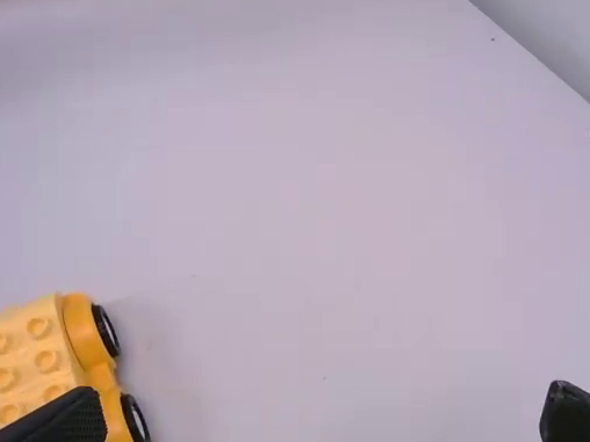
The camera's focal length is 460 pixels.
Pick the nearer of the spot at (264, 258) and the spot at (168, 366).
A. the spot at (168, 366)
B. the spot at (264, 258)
A.
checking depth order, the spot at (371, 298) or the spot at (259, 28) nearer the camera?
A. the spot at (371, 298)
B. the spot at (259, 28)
A.
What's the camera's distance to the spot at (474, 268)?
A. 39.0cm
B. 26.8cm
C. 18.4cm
B.
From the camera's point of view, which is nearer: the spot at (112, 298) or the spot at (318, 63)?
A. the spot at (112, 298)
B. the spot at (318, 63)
A.
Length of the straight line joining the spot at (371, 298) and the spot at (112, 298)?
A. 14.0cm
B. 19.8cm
A.
